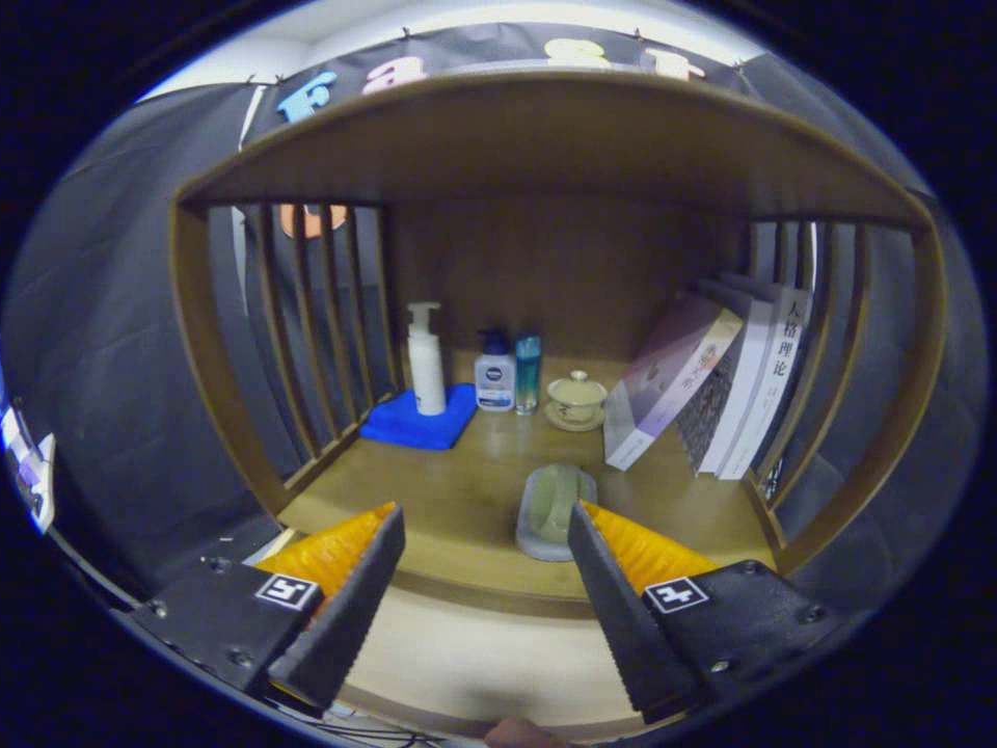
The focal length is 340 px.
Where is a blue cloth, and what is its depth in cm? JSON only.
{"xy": [397, 427], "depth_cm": 43.3}
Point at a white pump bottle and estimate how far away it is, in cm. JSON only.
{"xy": [425, 346], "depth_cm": 44.9}
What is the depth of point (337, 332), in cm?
38.7
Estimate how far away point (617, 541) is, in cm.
10.3
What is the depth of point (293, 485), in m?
0.311
